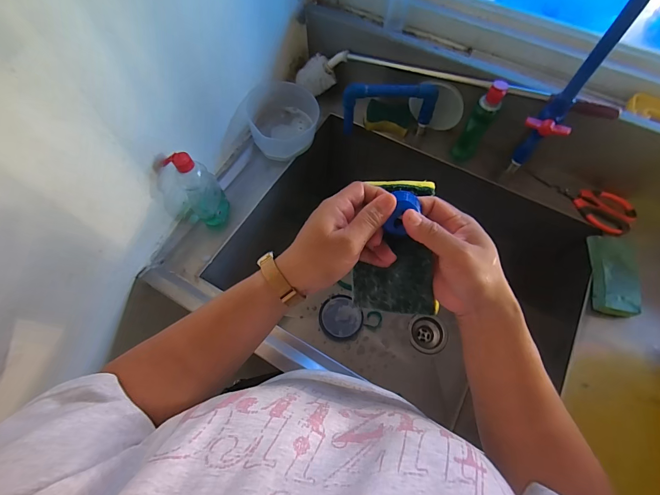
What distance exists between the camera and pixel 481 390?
306mm

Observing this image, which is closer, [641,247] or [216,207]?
[216,207]

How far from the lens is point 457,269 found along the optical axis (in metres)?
0.273

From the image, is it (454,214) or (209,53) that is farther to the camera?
(209,53)

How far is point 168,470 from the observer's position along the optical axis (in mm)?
173

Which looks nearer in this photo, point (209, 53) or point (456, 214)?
point (456, 214)

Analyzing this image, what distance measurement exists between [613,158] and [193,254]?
843 millimetres

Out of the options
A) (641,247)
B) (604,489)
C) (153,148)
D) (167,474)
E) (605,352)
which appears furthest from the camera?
(641,247)

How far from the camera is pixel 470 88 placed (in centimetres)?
60.3

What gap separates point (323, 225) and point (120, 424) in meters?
0.217

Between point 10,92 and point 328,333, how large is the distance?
0.759 metres

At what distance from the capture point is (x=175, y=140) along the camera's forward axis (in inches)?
20.02

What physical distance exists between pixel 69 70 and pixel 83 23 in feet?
0.164

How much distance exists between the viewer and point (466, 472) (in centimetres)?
20.4

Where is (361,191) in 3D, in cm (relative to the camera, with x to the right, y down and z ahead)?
(3.0, -5.4, 30.9)

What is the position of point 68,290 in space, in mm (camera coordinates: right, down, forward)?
(-352, 58, 436)

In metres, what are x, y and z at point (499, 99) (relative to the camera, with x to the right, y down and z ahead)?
(0.296, -0.258, 0.555)

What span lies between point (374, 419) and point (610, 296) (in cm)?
50.0

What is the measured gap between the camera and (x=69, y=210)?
1.296ft

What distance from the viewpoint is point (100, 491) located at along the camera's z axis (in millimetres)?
174

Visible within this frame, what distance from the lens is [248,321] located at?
292mm

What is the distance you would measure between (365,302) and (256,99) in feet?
1.663

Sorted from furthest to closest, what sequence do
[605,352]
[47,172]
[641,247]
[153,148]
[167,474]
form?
1. [641,247]
2. [605,352]
3. [153,148]
4. [47,172]
5. [167,474]
